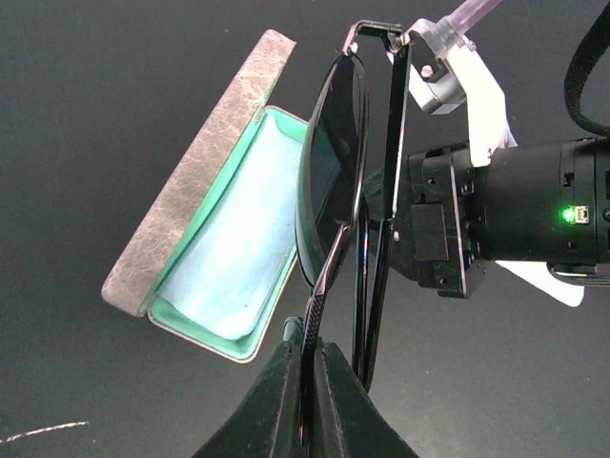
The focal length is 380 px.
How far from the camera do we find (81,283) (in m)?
0.22

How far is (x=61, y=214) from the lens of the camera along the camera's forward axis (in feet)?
0.74

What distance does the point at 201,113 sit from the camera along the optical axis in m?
0.27

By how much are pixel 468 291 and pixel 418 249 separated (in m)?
0.03

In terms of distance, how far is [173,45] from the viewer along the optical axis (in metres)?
0.28

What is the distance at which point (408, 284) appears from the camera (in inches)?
10.45

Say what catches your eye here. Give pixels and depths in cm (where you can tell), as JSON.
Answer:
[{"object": "black sunglasses", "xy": [330, 161]}, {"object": "open beige case", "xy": [205, 161], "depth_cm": 16.8}, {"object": "light blue cloth", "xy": [237, 248], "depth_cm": 24.2}]

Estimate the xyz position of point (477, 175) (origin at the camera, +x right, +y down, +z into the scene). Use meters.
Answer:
(0.080, -0.027, 0.174)

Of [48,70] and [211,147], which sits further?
[48,70]

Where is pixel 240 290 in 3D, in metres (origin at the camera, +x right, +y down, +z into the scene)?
(-0.041, 0.036, 0.234)

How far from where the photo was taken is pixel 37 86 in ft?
0.80

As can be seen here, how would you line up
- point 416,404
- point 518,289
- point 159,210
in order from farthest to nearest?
point 518,289 > point 416,404 > point 159,210

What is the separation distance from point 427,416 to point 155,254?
0.20 metres

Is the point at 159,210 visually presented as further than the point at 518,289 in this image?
No

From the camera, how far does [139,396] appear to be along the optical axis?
0.683 ft

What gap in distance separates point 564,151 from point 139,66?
26.5cm

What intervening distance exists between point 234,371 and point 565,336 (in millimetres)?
250

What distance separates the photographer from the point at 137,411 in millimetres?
206
